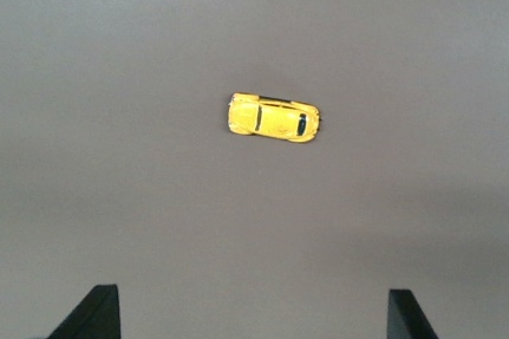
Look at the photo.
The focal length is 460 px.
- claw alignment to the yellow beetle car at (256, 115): 2.1 centimeters to the left, 3.7 centimeters up
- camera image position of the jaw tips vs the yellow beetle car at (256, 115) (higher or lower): lower
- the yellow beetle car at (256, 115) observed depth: 52.2 centimeters
